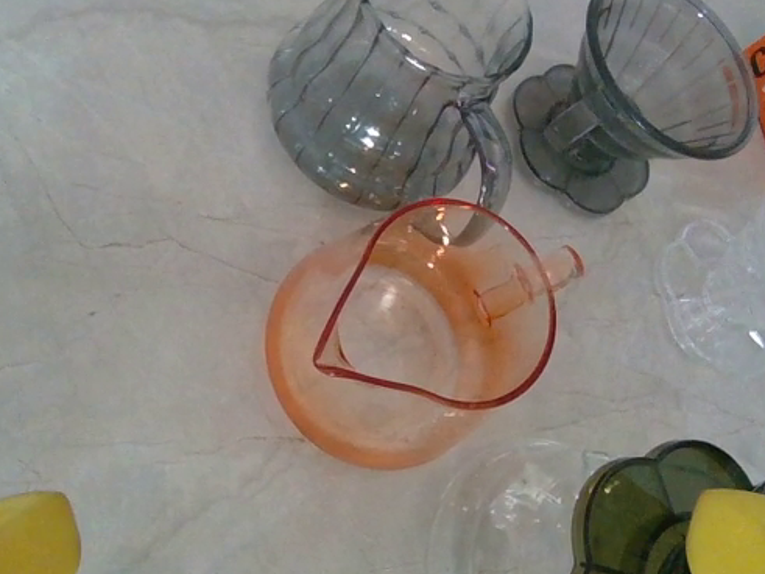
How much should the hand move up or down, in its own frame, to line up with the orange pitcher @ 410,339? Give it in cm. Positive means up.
-7.5
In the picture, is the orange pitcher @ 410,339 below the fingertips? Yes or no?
No
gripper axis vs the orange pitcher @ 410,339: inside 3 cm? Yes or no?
No
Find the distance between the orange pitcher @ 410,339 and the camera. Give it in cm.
29.2
